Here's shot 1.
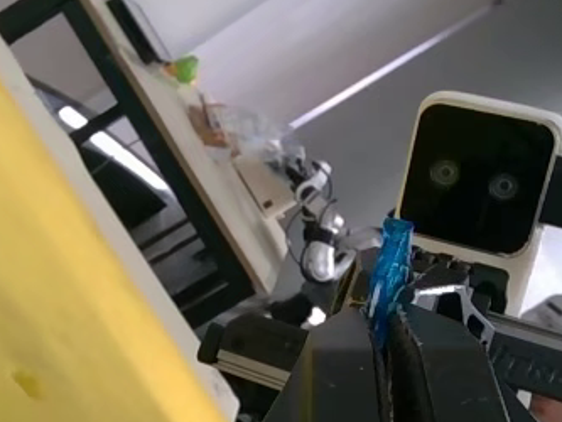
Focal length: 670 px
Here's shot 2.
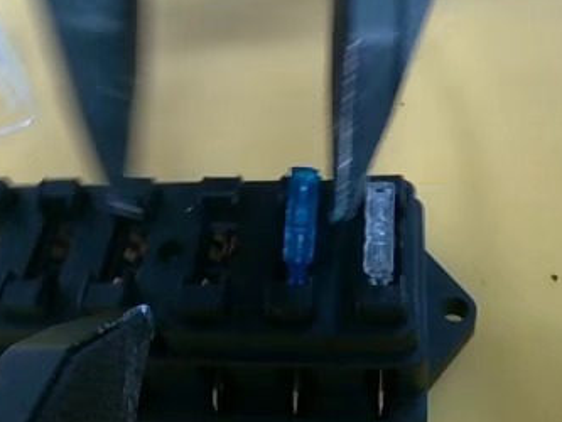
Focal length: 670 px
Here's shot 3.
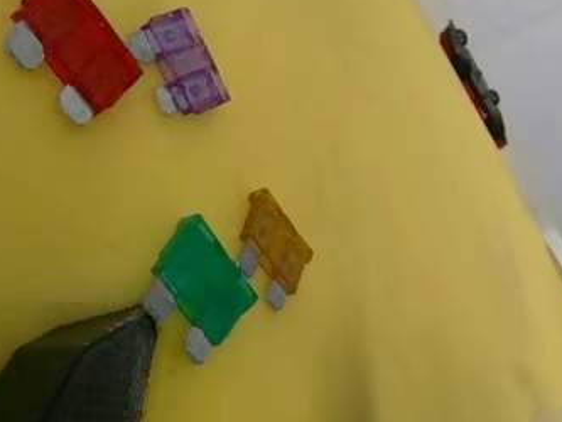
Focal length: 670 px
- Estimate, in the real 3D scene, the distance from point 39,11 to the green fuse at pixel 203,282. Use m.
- Straight line: 0.049 m.
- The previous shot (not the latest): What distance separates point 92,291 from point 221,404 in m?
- It's about 0.033 m.
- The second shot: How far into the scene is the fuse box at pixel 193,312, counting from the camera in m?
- It's 0.116 m away.
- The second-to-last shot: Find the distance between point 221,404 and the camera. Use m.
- It's about 0.126 m away.
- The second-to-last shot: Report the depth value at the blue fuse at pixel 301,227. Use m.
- I'd estimate 0.119 m.
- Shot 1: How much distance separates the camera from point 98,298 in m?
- Around 0.521 m.
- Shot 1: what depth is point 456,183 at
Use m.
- 0.212 m or so.
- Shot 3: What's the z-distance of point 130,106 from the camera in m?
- Close to 0.118 m.
